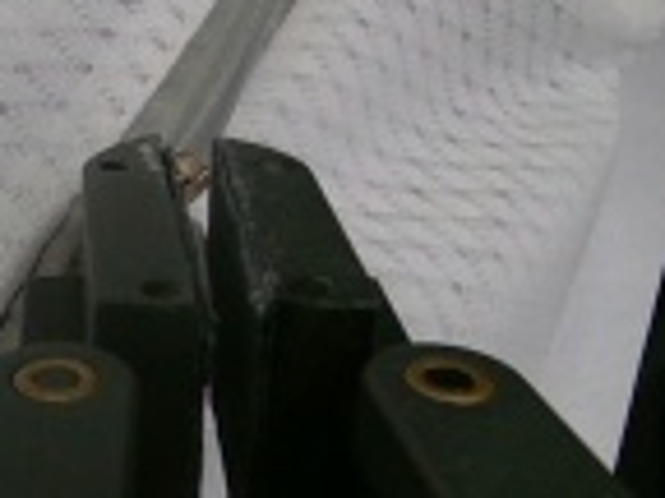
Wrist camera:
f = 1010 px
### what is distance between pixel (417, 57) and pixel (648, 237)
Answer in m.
roughly 0.087 m

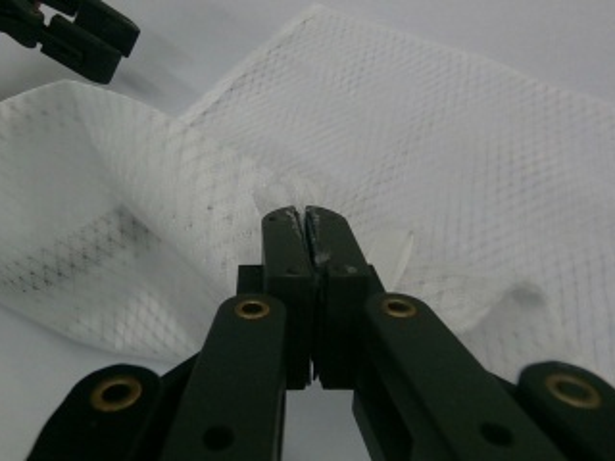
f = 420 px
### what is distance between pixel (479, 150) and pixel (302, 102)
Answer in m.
roughly 0.114 m

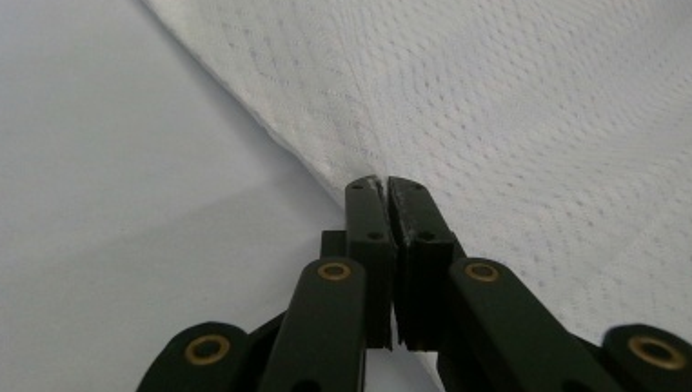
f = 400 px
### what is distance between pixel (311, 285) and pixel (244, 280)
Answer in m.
roughly 0.048 m

